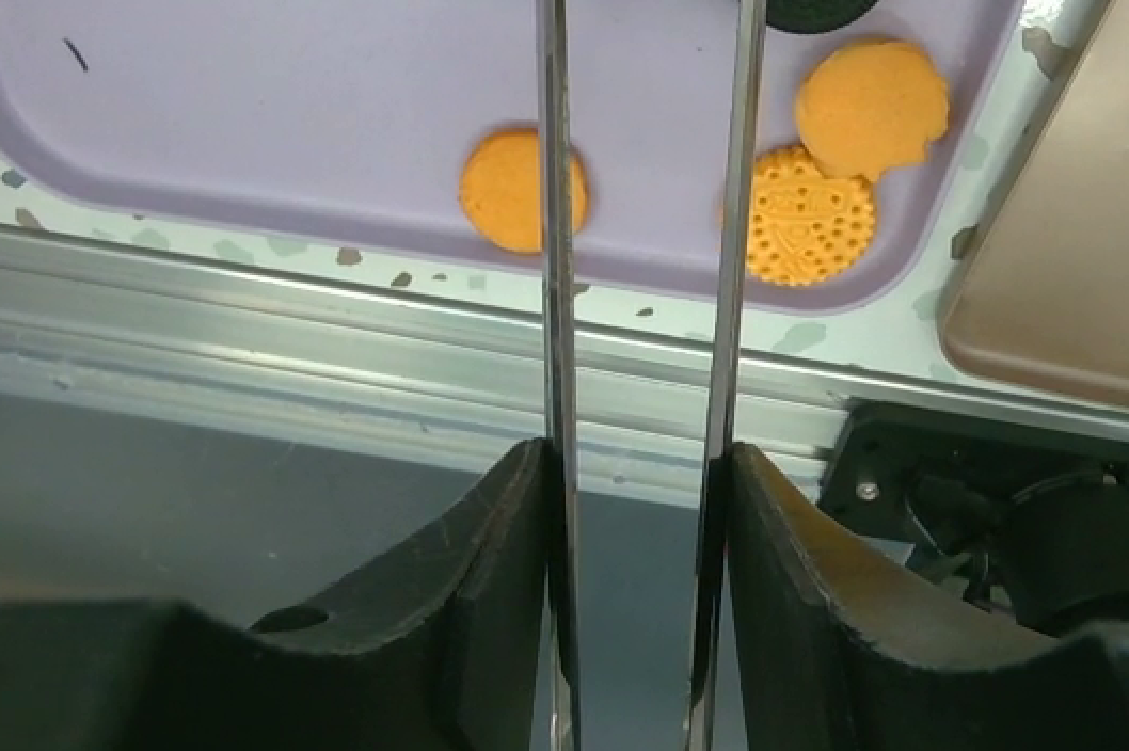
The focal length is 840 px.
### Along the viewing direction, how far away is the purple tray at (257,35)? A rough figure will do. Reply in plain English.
Relative to the camera, the purple tray at (257,35) sits at a depth of 25cm.

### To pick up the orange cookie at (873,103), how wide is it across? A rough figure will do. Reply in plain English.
To grasp the orange cookie at (873,103), the gripper must open about 4cm.

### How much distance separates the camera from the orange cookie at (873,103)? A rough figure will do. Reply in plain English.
From where the picture was taken, the orange cookie at (873,103) is about 23cm away.

